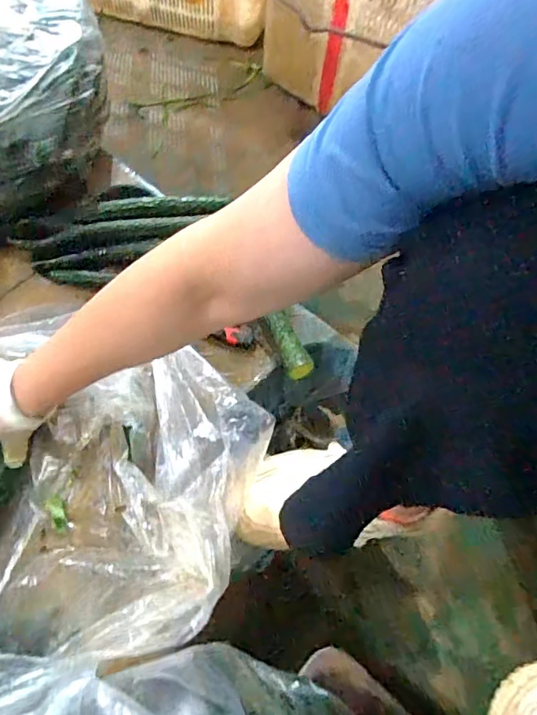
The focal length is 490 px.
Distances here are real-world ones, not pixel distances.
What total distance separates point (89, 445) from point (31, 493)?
8.2cm

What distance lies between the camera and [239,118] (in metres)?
1.011

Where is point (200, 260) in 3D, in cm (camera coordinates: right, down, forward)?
(-5.2, -7.0, 34.1)

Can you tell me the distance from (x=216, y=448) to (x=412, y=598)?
0.357 meters

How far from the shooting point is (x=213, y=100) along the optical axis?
1.051 meters

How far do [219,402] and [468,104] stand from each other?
0.343m

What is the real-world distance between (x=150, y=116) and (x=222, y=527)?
0.904 metres

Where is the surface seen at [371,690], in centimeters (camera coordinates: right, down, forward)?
(9.8, 34.6, 55.6)

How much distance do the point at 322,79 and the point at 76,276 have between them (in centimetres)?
65.6

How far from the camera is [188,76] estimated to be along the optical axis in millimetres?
1092

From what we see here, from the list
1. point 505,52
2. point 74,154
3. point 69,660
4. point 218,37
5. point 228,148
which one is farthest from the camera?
point 218,37

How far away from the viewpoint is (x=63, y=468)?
55.3cm

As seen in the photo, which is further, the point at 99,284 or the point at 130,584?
the point at 99,284

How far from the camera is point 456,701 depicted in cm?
64.3

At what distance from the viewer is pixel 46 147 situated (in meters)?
0.623

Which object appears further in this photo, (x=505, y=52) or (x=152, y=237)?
(x=152, y=237)

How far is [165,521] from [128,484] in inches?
2.26

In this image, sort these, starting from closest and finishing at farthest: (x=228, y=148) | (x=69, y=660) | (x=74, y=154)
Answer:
(x=69, y=660)
(x=74, y=154)
(x=228, y=148)

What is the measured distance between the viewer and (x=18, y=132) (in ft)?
1.941

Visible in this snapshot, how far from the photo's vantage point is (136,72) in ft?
3.556

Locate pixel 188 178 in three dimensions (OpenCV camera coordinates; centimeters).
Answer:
(-17.4, -36.9, 96.7)

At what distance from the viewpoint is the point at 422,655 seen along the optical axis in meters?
0.657

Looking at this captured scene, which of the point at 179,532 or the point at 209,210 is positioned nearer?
the point at 179,532
